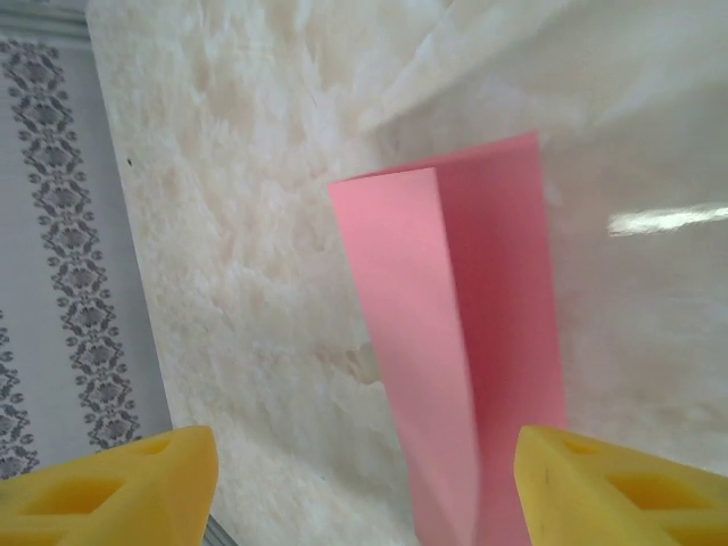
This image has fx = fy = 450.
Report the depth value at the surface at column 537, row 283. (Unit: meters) The camera is 0.166 m from the surface at column 537, row 283.
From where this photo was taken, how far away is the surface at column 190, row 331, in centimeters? It's about 51.1 cm away.
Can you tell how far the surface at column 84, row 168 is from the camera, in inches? Approximately 25.5 in.
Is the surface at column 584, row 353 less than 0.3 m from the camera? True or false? true
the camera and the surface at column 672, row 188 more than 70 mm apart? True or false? true
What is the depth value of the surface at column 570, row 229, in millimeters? Estimated at 157 mm.
